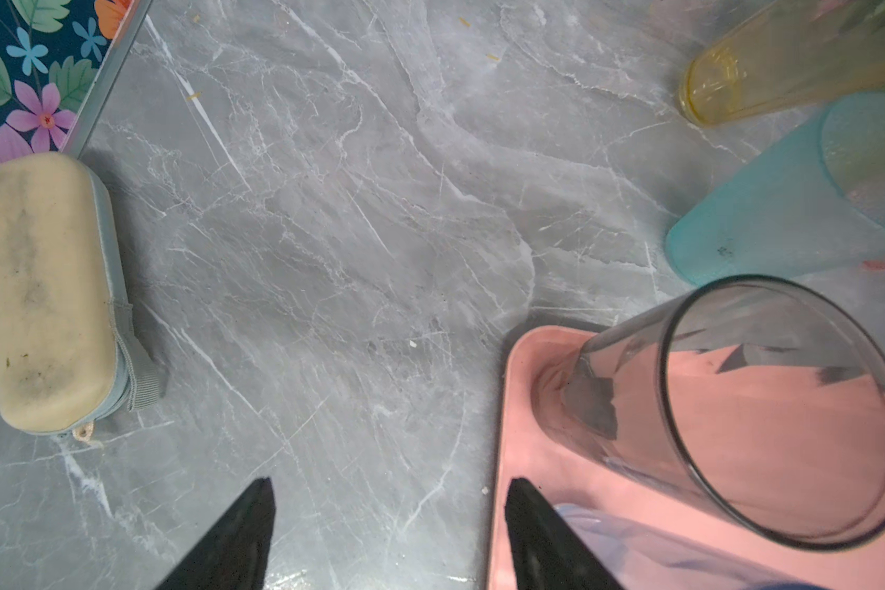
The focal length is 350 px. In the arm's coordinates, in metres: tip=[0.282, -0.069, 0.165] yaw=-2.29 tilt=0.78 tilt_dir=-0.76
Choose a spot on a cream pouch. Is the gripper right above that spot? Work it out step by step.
Cream pouch: pixel (73, 364)
Where the gripper would land: (382, 452)
Offset right in the image ≈ -0.186 m
Offset up in the image ≈ 0.051 m
Image right, in the arm's axes = (cos(yaw), sin(yaw)) = (cos(-2.29), sin(-2.29)) = (-0.659, -0.752)
Image up, in the arm's axes = (-sin(yaw), cos(yaw)) = (0.752, -0.659)
Move = offset right × image right + offset up × image up = -0.186 × (-0.659, -0.752) + 0.051 × (0.752, -0.659) = (0.161, 0.106) m
Goal = tip + move = (0.282, -0.069) + (0.161, 0.106) = (0.443, 0.037) m
Distance to move = √(0.161² + 0.106²) = 0.193 m
Lined up (within 0.02 m)? 0.193 ≥ 0.02, so no
